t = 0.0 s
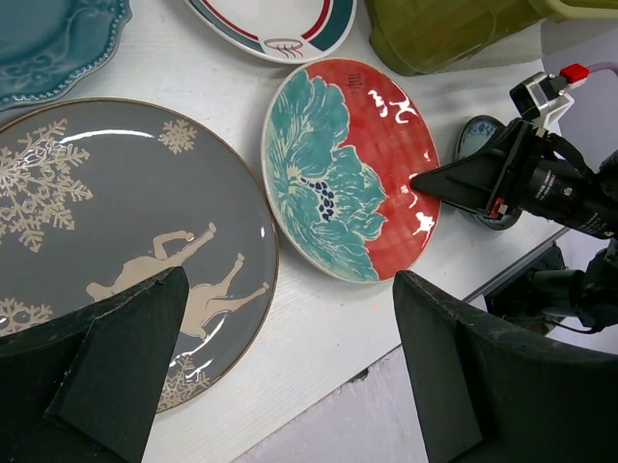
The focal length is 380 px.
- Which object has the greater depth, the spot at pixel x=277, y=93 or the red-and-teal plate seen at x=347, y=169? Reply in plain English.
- The farther one is the red-and-teal plate seen at x=347, y=169.
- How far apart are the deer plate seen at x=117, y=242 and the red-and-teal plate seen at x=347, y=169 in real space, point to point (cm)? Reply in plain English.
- Looks like 21.6 centimeters.
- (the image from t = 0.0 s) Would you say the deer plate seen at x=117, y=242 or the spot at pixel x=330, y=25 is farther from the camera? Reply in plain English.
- the spot at pixel x=330, y=25
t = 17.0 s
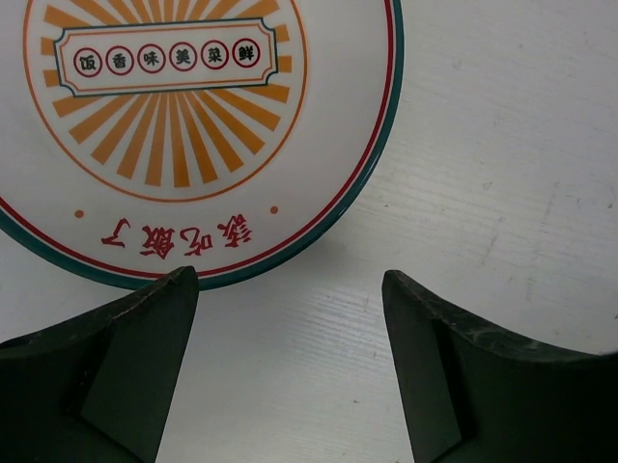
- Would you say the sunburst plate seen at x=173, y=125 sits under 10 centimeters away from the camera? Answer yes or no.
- No.
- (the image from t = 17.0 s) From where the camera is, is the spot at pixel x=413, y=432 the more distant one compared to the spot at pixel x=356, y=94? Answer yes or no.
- No.
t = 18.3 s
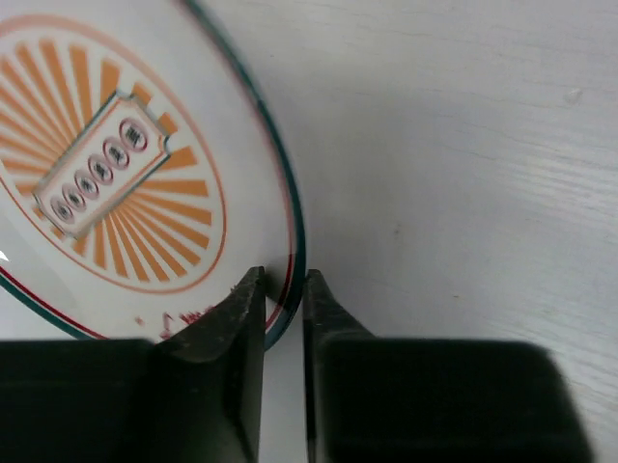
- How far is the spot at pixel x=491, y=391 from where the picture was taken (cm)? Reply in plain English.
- I'd estimate 3.1 centimeters.
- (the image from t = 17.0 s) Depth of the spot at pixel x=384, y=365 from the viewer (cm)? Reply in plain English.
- The depth is 20.4 centimeters.
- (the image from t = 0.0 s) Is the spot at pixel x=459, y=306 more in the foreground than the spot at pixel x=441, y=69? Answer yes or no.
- Yes.
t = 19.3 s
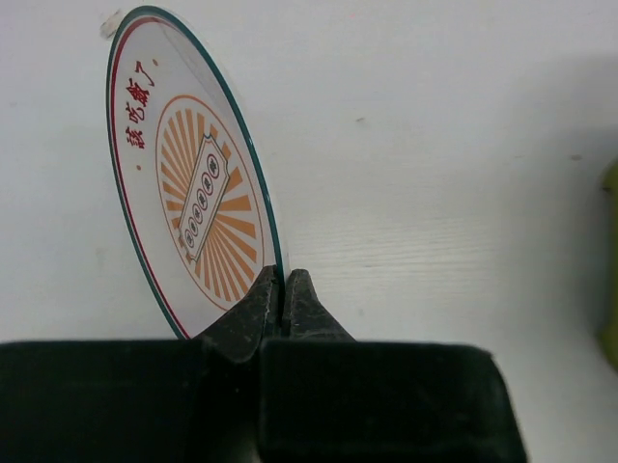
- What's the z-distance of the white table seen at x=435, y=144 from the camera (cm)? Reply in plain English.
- About 34.6 centimeters from the camera.
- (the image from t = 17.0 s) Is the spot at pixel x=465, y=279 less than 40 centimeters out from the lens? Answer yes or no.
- Yes.
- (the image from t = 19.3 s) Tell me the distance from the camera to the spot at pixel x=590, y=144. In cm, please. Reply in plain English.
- Maybe 34.4 centimeters.
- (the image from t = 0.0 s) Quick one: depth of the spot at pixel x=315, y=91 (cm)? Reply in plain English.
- Depth: 34.8 centimeters.
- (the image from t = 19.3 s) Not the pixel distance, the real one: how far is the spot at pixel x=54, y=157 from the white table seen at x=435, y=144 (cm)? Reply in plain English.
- Straight line: 35.1 centimeters.
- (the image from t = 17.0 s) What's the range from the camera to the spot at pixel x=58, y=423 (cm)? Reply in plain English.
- 6.8 centimeters, roughly.
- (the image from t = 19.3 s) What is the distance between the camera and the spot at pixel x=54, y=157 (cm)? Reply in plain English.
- About 34.7 centimeters from the camera.
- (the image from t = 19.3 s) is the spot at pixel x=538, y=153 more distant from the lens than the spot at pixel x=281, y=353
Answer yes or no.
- Yes.
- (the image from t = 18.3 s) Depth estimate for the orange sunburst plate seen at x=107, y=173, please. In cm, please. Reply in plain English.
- It's 15.9 centimeters away.
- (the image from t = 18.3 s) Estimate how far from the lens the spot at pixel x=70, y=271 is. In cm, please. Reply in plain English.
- Roughly 18.6 centimeters from the viewpoint.
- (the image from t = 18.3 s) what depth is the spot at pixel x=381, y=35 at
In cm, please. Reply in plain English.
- Estimated at 13.4 centimeters.
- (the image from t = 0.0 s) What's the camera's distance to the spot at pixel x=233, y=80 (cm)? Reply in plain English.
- 32.6 centimeters, roughly.
